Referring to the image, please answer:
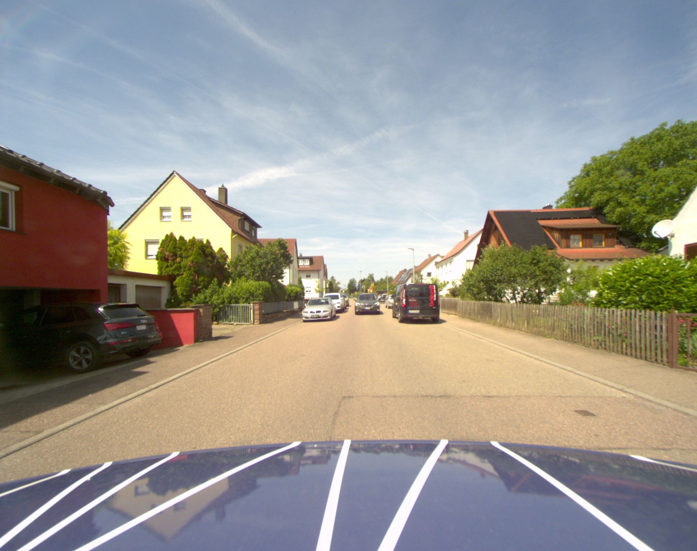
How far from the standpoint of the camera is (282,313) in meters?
19.3

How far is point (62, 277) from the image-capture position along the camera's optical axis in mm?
8108

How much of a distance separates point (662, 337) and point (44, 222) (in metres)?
14.4

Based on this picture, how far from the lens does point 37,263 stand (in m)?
7.51

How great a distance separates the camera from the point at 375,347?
867cm

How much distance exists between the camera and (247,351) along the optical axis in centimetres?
878

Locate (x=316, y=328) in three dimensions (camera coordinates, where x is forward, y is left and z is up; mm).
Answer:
(14265, 1619, -2692)

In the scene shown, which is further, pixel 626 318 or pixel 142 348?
pixel 142 348

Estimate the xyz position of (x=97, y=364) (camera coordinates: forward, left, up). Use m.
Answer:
(6.39, 5.75, -2.05)

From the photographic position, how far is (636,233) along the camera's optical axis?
2561 centimetres

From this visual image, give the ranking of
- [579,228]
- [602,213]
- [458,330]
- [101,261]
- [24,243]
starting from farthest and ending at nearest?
1. [602,213]
2. [579,228]
3. [458,330]
4. [101,261]
5. [24,243]

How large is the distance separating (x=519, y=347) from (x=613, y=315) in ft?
7.19

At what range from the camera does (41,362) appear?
20.8 feet

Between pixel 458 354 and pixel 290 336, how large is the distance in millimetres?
6802

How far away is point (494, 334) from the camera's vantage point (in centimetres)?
1042

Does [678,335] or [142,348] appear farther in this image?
[142,348]

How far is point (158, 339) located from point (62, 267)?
350 centimetres

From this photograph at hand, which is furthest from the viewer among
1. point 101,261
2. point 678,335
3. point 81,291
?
point 101,261

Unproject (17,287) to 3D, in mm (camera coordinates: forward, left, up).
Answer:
(6995, 8125, -315)

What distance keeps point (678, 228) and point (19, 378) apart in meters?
23.7

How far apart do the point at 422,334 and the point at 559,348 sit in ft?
15.0

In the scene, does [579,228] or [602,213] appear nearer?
[579,228]

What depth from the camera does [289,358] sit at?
753cm
